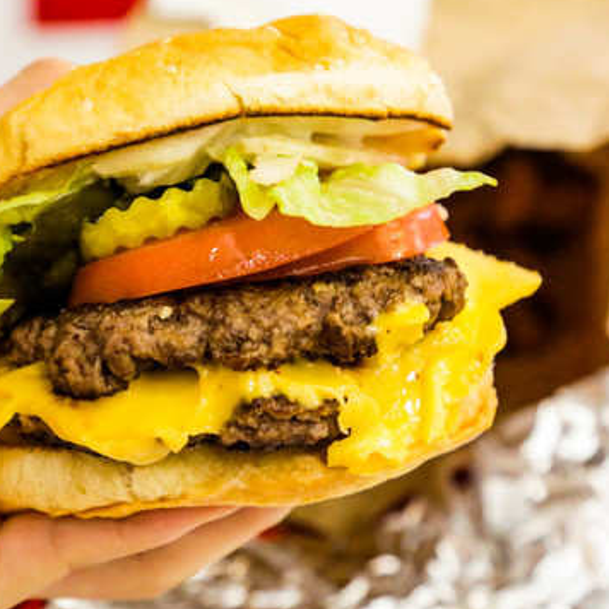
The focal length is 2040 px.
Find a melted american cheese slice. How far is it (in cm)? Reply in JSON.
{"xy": [211, 397], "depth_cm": 40.3}
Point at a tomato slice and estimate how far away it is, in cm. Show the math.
Position in the image: (206, 255)
Endpoints: (72, 289), (366, 228)
Apparent size = √((366 − 72)² + (289 − 228)²) = 300 px
Actual size ≈ 6.0 cm
Distance = focal length × actual size ÷ apparent size = 2040 × 6.0 ÷ 300 = 40.8 cm
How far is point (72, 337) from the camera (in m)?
0.411
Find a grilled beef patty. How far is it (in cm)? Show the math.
Position in the image: (233, 325)
Endpoints: (11, 356), (462, 288)
Apparent size = √((462 − 11)² + (356 − 288)²) = 456 px
Actual size ≈ 9.1 cm
Distance = focal length × actual size ÷ apparent size = 2040 × 9.1 ÷ 456 = 40.7 cm
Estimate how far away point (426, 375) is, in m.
0.413
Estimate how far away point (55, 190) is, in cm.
40.9
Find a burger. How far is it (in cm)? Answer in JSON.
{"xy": [204, 283], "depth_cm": 41.1}
